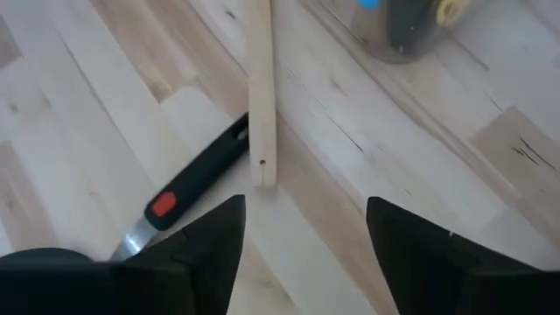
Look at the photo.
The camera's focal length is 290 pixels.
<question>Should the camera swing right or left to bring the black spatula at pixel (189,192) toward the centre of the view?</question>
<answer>left</answer>
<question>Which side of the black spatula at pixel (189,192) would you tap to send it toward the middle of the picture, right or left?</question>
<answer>left</answer>
